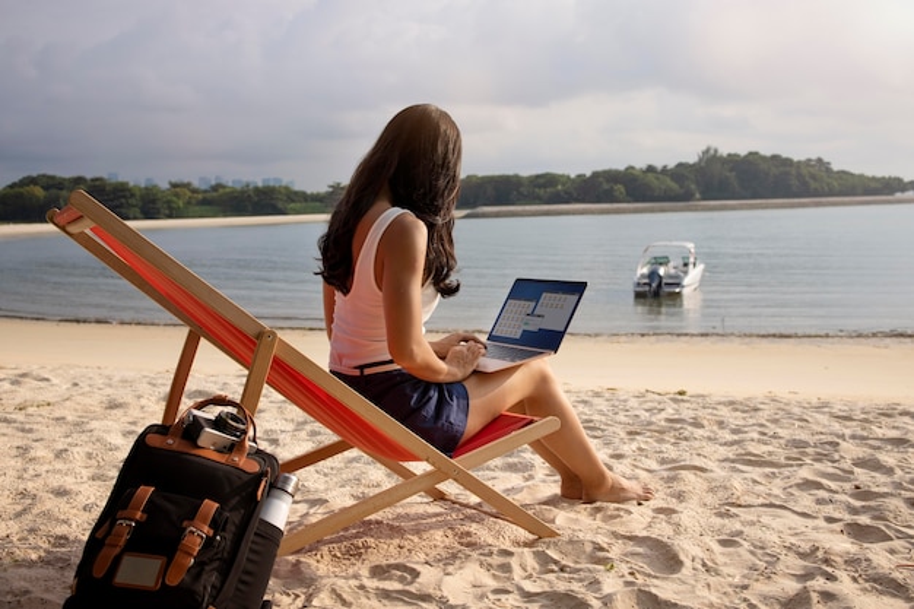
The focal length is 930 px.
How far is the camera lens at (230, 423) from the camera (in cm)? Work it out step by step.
Edges: (214, 417), (246, 431)
Real size ≈ 8.0 cm
Size in the image = √((246 - 214)² + (431 - 417)²) = 35 px
Distance = focal length × real size / size in the image = 930 × 8.0 / 35 = 212.6 cm
